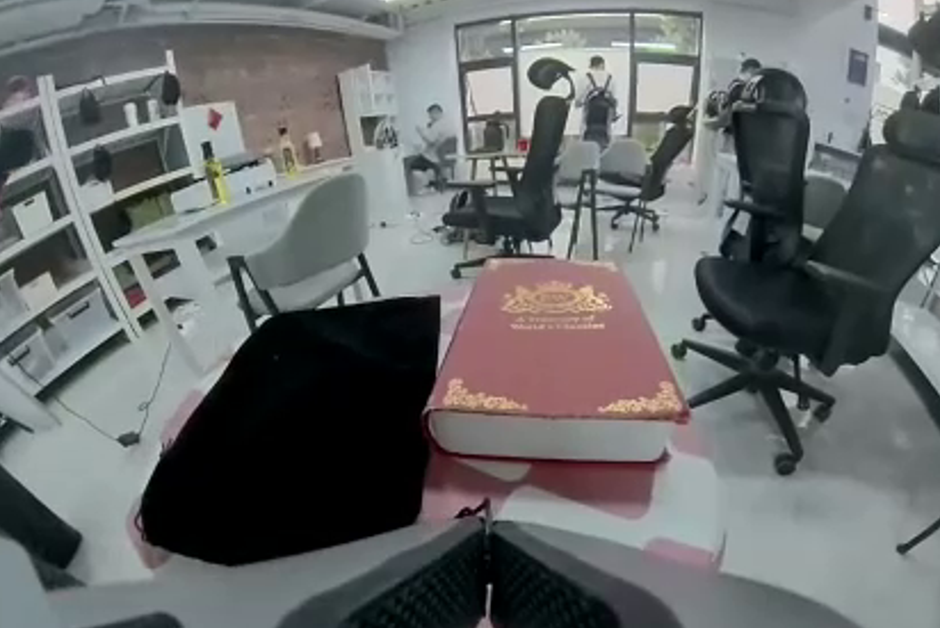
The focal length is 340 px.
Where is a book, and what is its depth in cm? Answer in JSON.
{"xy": [555, 357], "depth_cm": 25.7}
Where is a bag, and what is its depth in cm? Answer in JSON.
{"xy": [302, 423], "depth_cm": 26.1}
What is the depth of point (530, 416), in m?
0.21
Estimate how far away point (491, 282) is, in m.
0.38
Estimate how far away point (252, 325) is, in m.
1.08
